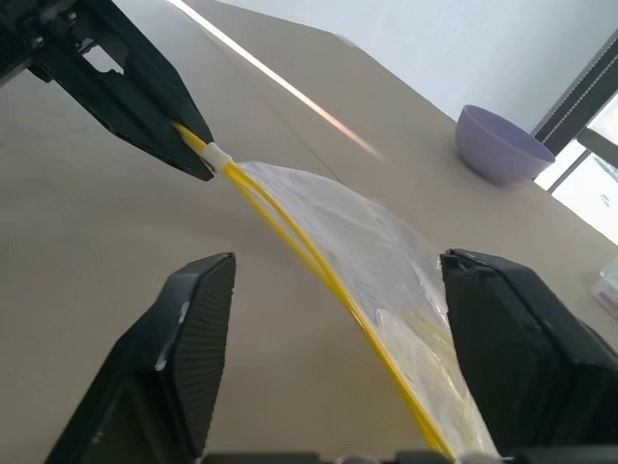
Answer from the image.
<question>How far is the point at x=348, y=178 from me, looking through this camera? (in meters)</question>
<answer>0.344 m</answer>
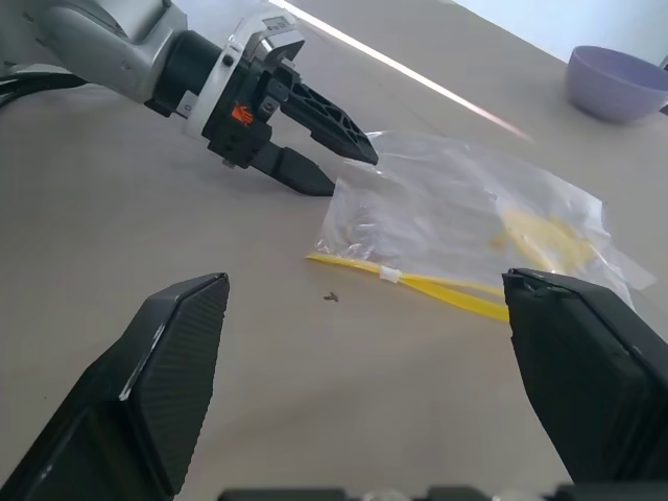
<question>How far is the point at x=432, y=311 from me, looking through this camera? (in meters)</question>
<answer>0.254 m</answer>
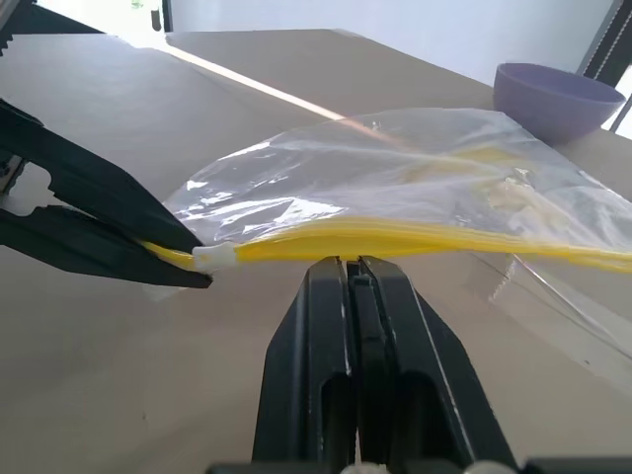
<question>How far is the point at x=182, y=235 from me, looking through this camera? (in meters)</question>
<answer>0.130 m</answer>
